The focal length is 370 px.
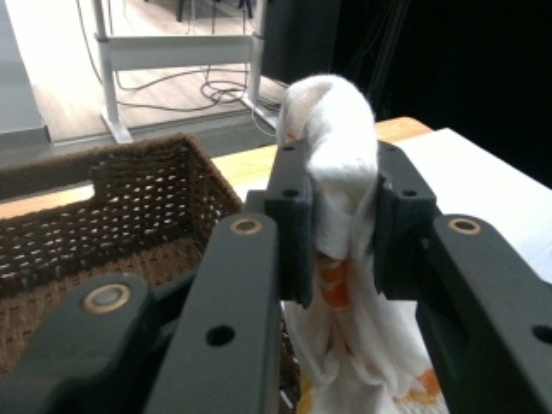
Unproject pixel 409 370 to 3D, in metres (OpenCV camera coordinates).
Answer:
(0.038, 0.046, 0.103)

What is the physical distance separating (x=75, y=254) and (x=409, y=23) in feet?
4.922

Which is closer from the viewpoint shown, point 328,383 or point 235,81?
point 328,383

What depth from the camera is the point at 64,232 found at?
35.0cm

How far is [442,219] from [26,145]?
1786 mm

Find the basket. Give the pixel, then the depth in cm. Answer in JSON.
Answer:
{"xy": [47, 225], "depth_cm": 33.9}

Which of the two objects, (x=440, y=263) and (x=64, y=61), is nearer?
(x=440, y=263)

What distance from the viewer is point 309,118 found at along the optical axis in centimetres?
11.5

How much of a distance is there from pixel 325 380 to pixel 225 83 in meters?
2.349

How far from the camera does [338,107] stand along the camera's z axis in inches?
4.27

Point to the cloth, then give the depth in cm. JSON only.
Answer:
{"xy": [335, 173], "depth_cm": 9.1}

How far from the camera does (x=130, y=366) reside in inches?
2.13

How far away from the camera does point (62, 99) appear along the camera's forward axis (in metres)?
1.855

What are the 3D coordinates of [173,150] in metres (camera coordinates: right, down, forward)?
(-0.096, -0.053, 0.361)

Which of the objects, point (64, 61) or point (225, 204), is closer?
point (225, 204)

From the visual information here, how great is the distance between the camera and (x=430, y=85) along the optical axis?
140.1cm

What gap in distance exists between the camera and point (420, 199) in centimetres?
8.0

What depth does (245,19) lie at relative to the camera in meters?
2.509
